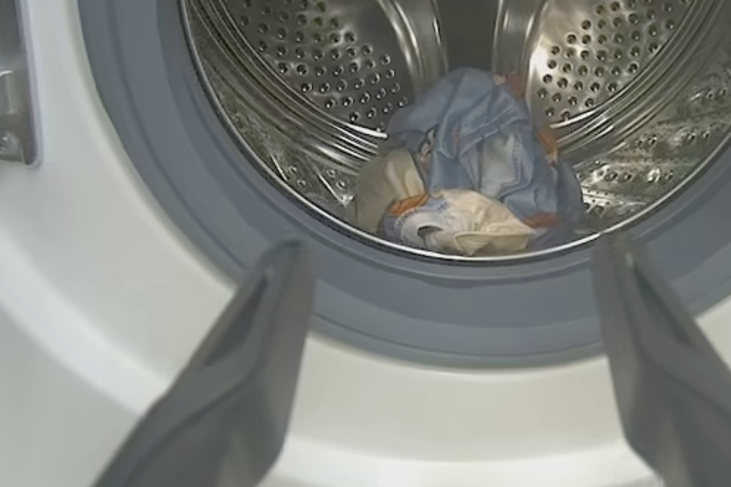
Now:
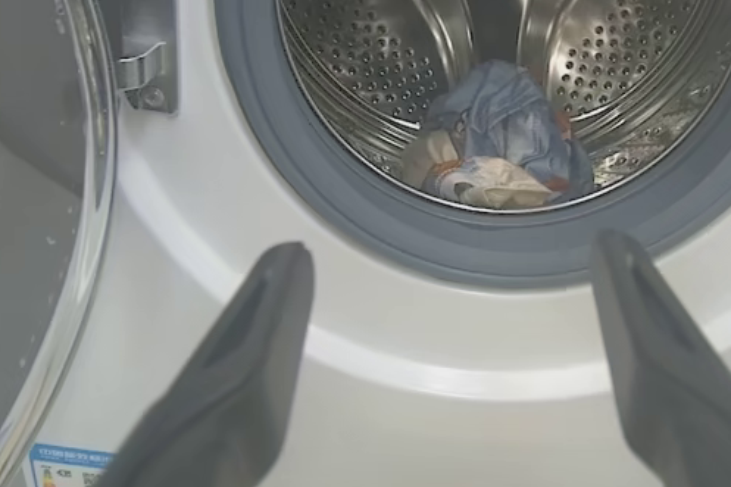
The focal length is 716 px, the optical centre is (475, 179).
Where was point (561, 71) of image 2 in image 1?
[542, 71]
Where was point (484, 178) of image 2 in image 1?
[455, 219]
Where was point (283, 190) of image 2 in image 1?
[185, 251]
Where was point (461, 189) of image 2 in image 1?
[426, 233]
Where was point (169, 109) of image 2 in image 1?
[27, 157]
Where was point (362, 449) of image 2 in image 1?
out of view
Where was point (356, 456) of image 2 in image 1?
out of view
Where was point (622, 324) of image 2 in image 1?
on the gripper
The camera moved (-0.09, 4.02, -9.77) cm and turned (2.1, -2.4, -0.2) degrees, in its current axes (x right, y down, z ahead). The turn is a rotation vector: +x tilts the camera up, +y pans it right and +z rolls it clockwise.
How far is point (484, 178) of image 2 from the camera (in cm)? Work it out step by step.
Match in image 1: (455, 219)
Lens distortion: small
Corrected for the turn = (455, 219) rotated by (-2.1, 2.4, 0.2) degrees = (485, 245)
Shift in y = 245 − 178 = 67 px
Pixels from centre = 245 − 179 = 66 px
Depth = (focal length × move down − pixels from centre × move ahead) ÷ shift = (716 × 4.02 − 66 × (-9.77)) ÷ 67 = (2878.32 − (-644.82)) ÷ 67 = 3523.14 ÷ 67 = 52.6 cm
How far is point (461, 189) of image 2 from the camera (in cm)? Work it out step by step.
Match in image 1: (426, 233)
Lens distortion: small
Corrected for the turn = (426, 233) rotated by (-2.1, 2.4, 0.2) degrees = (456, 259)
Shift in y = 259 − 189 = 70 px
Pixels from centre = 259 − 179 = 80 px
Depth = (focal length × move down − pixels from centre × move ahead) ÷ shift = (716 × 4.02 − 80 × (-9.77)) ÷ 70 = (2878.32 − (-781.6)) ÷ 70 = 3659.92 ÷ 70 = 52.3 cm
